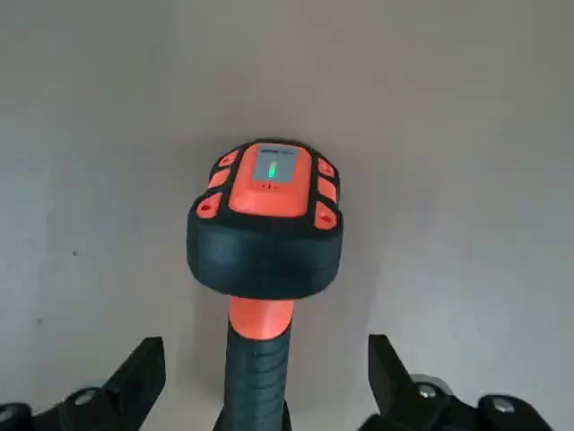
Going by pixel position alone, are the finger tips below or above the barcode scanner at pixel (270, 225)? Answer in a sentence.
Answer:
The finger tips appear below the barcode scanner at pixel (270, 225) in the 2D image.
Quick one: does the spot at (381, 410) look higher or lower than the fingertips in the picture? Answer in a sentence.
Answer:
In the picture, the spot at (381, 410) appears lower than the fingertips.
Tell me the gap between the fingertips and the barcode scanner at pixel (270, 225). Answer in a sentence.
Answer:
The distance separating the barcode scanner at pixel (270, 225) from the fingertips is 2.1 in.
